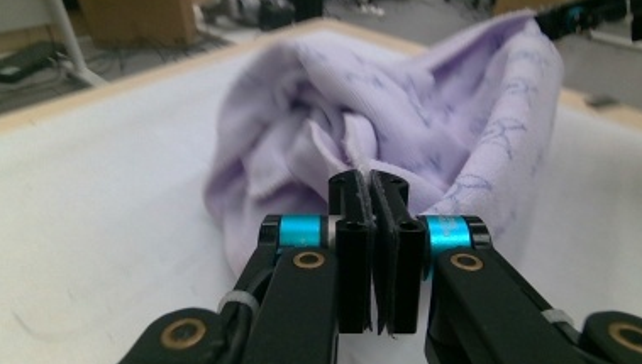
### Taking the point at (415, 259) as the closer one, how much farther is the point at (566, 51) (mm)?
about 2356 mm

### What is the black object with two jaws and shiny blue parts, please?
It is a robot gripper.

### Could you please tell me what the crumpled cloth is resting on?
The crumpled cloth is resting on a white tabletop.

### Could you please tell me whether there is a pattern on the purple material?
Yes, the purple material has a pattern on it.

